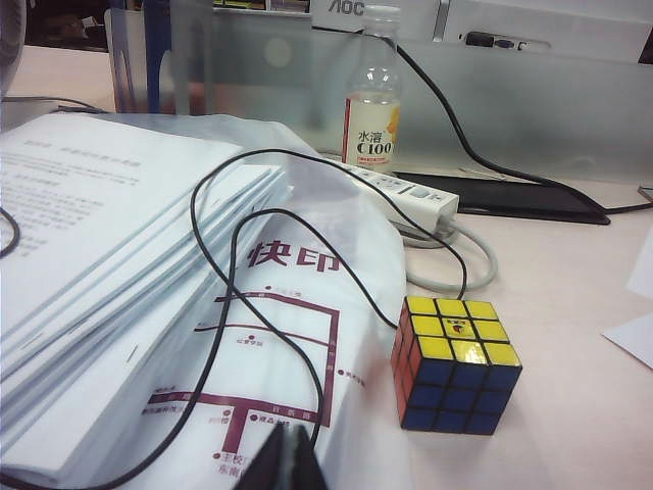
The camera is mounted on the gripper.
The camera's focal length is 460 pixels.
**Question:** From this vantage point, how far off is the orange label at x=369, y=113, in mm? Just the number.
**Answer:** 529

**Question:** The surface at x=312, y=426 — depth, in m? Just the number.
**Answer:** 0.247

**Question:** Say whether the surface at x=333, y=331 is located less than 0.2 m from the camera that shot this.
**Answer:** No.

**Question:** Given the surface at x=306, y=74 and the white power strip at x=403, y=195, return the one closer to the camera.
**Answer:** white power strip at x=403, y=195

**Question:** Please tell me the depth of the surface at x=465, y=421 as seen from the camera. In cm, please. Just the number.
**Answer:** 27.2

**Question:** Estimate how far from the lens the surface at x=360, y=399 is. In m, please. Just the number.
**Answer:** 0.278

